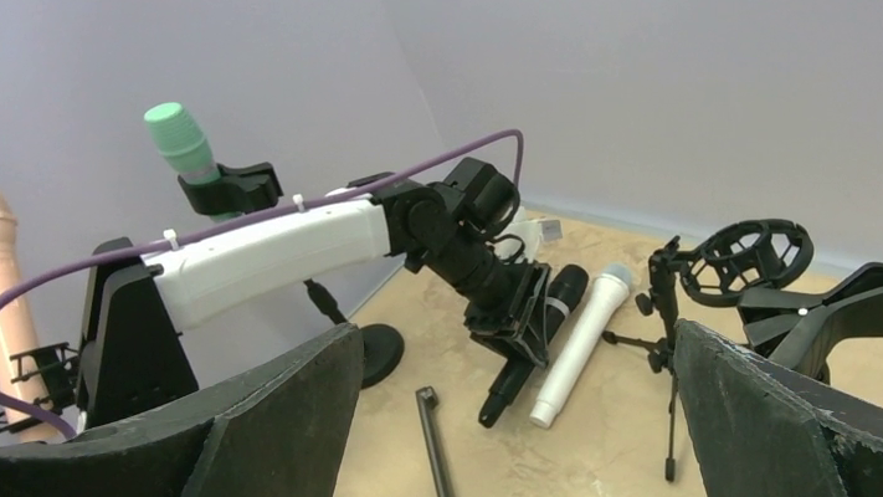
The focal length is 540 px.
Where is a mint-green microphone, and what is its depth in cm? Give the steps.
Position in the image: (181, 142)
Opposite edges: (163, 155), (203, 133)
Size in pixels = sqrt((203 - 163)^2 + (155 - 133)^2) = 46 px
True size: about 4.3 cm
Depth = focal length * true size / size in pixels = 540 * 4.3 / 46 = 50.5 cm
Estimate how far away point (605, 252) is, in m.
0.790
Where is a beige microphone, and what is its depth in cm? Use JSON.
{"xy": [10, 336], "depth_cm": 45.9}
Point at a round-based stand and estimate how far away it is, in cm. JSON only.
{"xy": [383, 341], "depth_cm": 77.4}
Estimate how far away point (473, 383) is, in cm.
68.9
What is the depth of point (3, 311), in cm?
46.2
